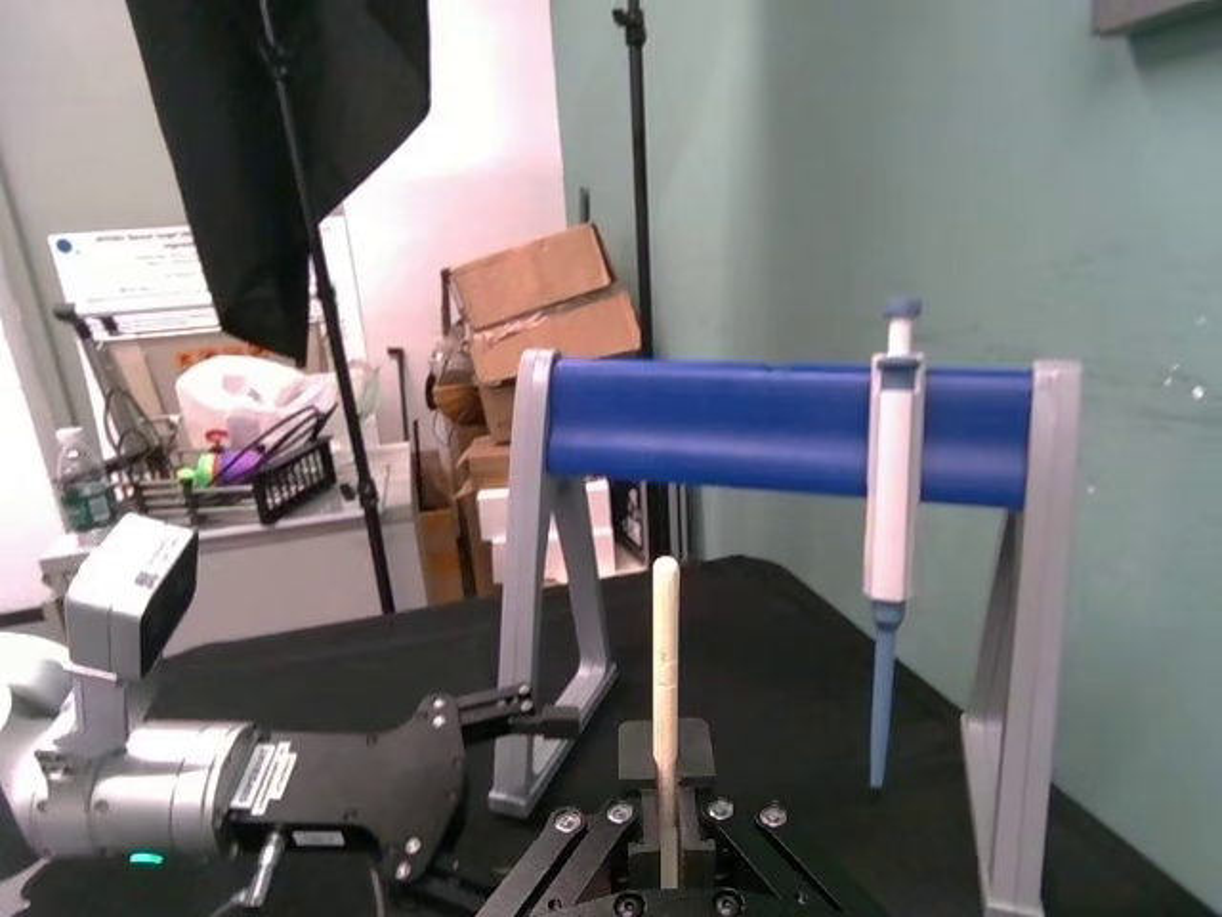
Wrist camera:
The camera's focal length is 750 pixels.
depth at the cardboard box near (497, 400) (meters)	1.798
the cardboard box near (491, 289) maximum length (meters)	0.359
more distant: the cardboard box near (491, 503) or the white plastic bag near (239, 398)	cardboard box
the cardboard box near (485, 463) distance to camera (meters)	1.794
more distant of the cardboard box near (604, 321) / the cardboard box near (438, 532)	cardboard box near (438, 532)
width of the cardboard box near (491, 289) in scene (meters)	0.146
